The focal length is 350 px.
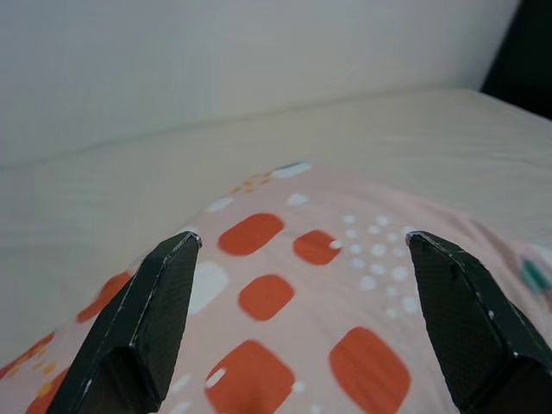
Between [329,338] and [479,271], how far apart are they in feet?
0.678

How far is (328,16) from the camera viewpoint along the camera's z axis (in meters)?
0.808

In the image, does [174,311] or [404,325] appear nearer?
[174,311]

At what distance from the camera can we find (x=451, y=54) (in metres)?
1.022

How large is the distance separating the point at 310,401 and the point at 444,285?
187mm

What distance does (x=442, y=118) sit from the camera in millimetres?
934

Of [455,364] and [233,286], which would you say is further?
[233,286]

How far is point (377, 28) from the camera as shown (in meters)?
0.873

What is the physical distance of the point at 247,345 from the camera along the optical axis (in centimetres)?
26.0

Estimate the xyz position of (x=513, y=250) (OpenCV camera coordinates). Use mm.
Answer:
(241, 45, 359)

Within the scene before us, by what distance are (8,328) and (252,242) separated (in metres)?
0.363

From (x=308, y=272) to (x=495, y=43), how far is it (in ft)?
3.740

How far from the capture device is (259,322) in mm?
274

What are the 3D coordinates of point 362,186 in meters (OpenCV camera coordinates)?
(0.101, -0.025, 0.428)

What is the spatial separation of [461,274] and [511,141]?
38.46 inches

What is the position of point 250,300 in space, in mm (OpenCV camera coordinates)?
(-24, 77, 288)

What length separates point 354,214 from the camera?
1.244ft

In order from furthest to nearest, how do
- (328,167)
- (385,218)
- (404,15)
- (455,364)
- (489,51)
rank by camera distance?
(489,51)
(404,15)
(328,167)
(385,218)
(455,364)

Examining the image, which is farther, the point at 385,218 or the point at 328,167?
the point at 328,167

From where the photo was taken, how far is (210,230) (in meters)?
0.362

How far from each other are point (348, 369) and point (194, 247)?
197 mm

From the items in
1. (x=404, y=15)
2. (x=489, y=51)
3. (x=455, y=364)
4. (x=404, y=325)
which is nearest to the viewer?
(x=455, y=364)

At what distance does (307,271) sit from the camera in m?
0.314
